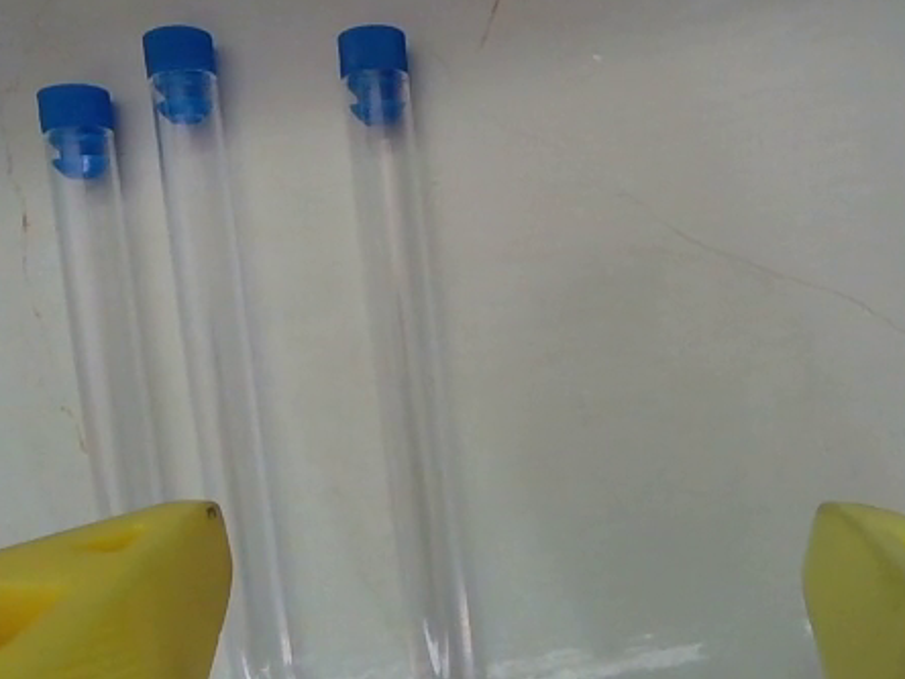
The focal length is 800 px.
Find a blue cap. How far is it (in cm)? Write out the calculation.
Position in the image: (174, 45)
Edges: (143, 50), (212, 48)
Apparent size = √((212 - 143)² + (50 - 48)²) = 69 px
Actual size ≈ 1.5 cm
Distance from the camera = focal length · actual size / apparent size = 800 · 1.5 / 69 = 17.4 cm
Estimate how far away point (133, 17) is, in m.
0.198
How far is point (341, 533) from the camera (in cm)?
18.5
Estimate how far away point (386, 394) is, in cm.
18.6
